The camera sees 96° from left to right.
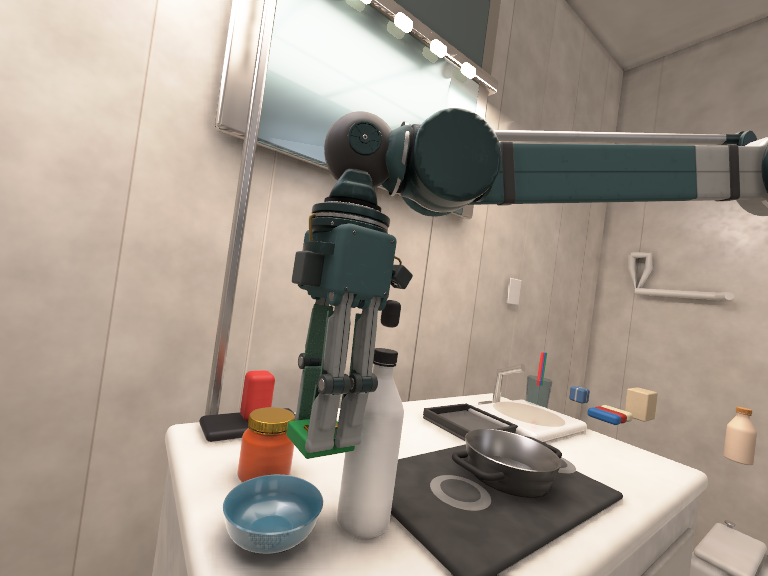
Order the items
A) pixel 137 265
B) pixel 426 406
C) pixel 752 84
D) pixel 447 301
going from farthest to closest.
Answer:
pixel 752 84 → pixel 447 301 → pixel 426 406 → pixel 137 265

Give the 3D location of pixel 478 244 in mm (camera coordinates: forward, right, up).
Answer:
(1448, 395, 182)

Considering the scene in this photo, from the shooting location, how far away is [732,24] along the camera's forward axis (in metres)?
1.712

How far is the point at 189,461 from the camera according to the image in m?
0.525

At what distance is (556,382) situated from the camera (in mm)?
1906

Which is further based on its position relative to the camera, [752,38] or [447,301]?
[752,38]

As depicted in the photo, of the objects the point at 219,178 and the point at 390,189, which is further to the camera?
the point at 219,178

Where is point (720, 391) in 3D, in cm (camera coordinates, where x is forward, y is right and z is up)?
(162.3, 157.7, -48.5)

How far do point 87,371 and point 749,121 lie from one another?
8.938 feet

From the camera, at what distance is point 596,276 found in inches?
82.79

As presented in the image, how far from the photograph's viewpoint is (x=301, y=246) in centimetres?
99.7

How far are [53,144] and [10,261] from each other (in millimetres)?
242

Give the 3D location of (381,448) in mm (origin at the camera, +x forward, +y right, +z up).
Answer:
(411, -3, -191)

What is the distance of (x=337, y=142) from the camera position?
0.365m

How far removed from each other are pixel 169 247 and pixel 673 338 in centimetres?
224.7

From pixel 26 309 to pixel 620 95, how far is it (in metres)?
2.869

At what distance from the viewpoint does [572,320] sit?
196.5 cm

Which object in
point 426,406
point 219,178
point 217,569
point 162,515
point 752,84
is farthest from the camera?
point 752,84

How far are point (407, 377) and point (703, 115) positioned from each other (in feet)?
6.745

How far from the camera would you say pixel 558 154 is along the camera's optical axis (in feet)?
1.490

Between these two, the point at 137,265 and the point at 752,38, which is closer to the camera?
the point at 137,265

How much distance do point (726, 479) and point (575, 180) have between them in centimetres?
199.2

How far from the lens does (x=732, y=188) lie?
0.498m
